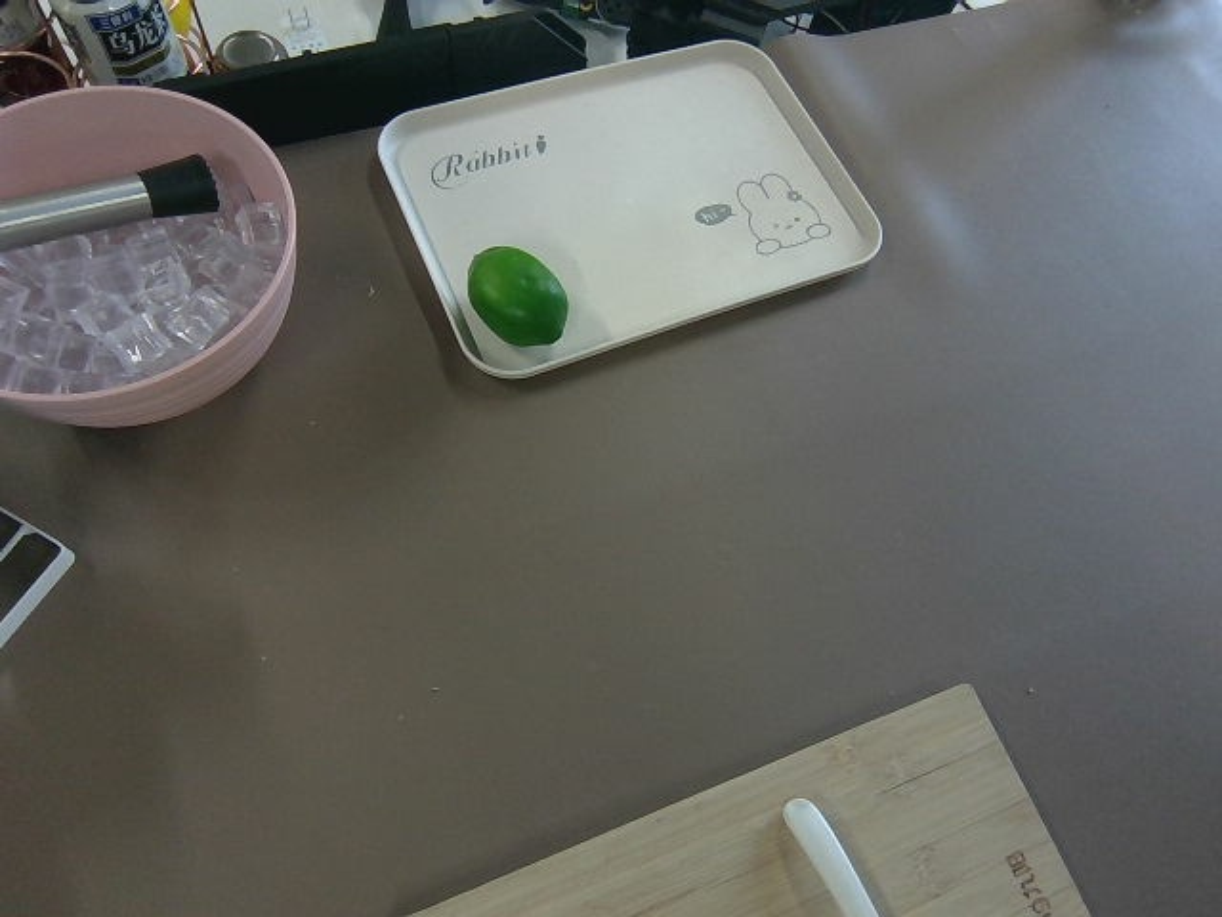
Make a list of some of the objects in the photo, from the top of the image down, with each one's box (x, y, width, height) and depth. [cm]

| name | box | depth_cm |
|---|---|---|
| white can | [52, 0, 135, 86] | 57.2 |
| white rectangular tray | [378, 42, 504, 336] | 62.8 |
| pink bowl | [0, 86, 296, 342] | 49.6 |
| silver muddler | [0, 155, 220, 97] | 48.2 |
| clear ice cube | [235, 203, 51, 64] | 49.5 |
| clear ice cube | [195, 233, 59, 54] | 48.7 |
| clear ice cube | [31, 235, 61, 29] | 47.5 |
| green lime | [468, 246, 101, 100] | 52.5 |
| clear ice cube | [84, 252, 59, 50] | 47.1 |
| clear ice cube | [0, 273, 31, 42] | 45.9 |
| clear ice cube | [160, 287, 71, 66] | 46.1 |
| clear ice cube | [71, 294, 63, 42] | 46.0 |
| clear ice cube | [103, 313, 69, 61] | 45.3 |
| clear ice cube | [10, 315, 57, 50] | 45.2 |
| clear ice cube | [53, 331, 41, 42] | 45.1 |
| clear ice cube | [11, 361, 50, 33] | 44.2 |
| wooden cutting board | [418, 686, 670, 231] | 45.8 |
| white knife handle | [783, 799, 95, 118] | 43.5 |

